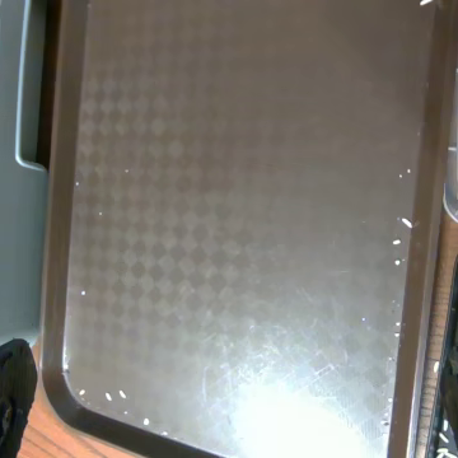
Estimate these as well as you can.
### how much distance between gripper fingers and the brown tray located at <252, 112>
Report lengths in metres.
0.228 metres.

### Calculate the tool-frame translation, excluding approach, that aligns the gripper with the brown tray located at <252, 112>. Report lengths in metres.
Right by 0.012 metres, then up by 0.024 metres.

